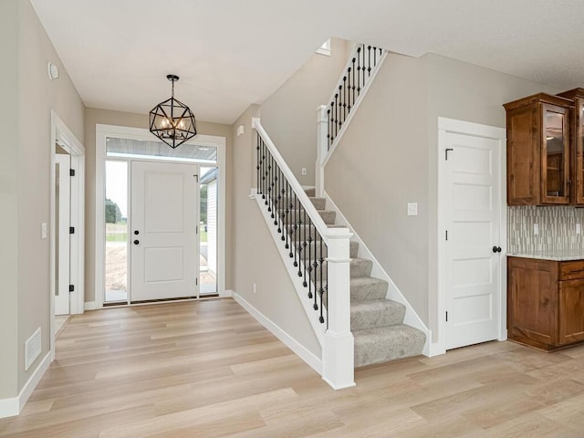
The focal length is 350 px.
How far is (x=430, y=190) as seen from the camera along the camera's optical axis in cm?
313

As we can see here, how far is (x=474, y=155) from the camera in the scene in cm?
344

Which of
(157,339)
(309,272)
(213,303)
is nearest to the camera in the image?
(309,272)

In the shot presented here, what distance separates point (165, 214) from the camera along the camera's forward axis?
17.4 feet

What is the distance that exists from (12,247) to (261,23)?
2.34 m

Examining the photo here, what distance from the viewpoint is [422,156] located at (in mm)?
3182

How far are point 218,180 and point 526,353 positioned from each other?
4.47 m

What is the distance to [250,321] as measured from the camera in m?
4.27

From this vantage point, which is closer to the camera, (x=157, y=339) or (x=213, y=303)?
(x=157, y=339)

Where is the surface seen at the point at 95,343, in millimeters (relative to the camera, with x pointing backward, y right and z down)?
(-3494, -1956, 1239)

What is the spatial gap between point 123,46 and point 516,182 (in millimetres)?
3915

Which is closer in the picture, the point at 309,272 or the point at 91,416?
the point at 91,416

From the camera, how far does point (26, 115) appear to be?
2.37 metres

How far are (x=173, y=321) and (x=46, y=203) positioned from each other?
2047 mm

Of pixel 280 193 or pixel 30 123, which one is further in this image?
pixel 280 193

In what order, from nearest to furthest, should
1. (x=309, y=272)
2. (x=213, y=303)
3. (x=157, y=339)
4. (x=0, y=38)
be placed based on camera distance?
(x=0, y=38) < (x=309, y=272) < (x=157, y=339) < (x=213, y=303)

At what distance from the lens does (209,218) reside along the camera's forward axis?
5.77 metres

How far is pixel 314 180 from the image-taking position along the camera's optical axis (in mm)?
5805

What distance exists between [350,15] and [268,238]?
231 cm

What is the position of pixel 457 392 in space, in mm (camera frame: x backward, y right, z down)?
(-2527, 1192, 1251)

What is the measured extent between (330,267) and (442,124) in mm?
1726

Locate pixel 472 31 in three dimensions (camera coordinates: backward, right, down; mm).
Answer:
(-2818, 1446, -1505)

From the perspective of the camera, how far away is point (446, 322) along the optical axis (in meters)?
3.27
